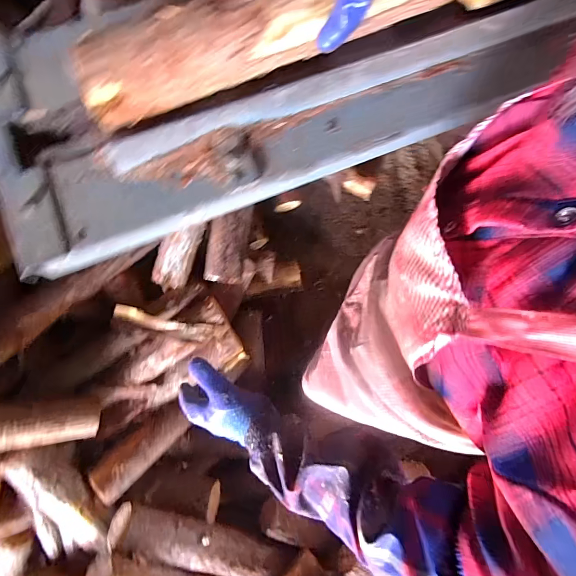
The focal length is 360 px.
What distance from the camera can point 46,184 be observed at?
440mm

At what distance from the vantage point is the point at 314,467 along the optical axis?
1.235 ft

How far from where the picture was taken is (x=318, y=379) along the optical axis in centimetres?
79.3

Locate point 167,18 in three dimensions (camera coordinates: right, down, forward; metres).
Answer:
(-0.140, -0.314, 0.388)

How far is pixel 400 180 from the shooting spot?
1.468 metres

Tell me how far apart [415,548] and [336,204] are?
4.068ft

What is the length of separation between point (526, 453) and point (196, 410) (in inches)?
14.37

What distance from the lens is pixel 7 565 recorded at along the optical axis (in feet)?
3.379

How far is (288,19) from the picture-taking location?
41.5cm

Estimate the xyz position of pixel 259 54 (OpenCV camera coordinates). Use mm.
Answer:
(-36, -293, 428)

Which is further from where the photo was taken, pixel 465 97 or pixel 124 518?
pixel 124 518

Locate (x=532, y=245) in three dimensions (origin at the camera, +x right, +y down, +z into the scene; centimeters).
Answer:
(14.7, -2.7, 22.3)

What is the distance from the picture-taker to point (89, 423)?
879mm

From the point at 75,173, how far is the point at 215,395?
33.8 centimetres

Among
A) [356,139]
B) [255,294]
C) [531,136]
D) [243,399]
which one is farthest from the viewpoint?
[255,294]

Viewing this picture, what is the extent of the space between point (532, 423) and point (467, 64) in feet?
1.710

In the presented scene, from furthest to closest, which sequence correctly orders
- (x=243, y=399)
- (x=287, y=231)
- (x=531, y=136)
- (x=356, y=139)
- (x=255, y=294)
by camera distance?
(x=287, y=231) → (x=255, y=294) → (x=356, y=139) → (x=243, y=399) → (x=531, y=136)

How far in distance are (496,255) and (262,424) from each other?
0.996 feet

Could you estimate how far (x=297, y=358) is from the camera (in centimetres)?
128.3

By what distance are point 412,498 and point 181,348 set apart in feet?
2.434

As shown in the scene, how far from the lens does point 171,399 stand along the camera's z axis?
101.3cm

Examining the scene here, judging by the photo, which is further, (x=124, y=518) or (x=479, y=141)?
(x=124, y=518)

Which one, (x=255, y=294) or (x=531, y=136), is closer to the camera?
(x=531, y=136)
